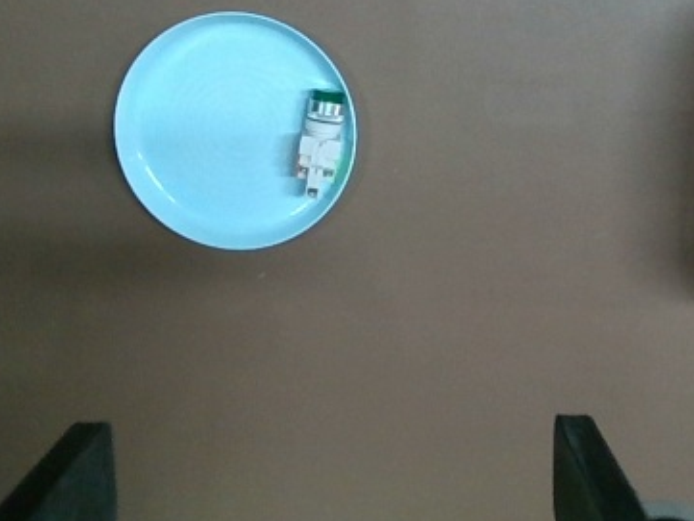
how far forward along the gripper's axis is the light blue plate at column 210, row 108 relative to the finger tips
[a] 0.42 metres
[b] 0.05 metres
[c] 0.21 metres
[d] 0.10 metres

[a]

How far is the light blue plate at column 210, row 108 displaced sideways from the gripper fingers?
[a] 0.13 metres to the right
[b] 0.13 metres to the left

[b]

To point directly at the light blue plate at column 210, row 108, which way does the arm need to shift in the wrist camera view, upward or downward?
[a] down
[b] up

[b]

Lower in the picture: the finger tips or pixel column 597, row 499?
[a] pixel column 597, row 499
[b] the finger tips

[a]

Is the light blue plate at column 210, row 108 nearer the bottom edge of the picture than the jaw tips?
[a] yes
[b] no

[b]

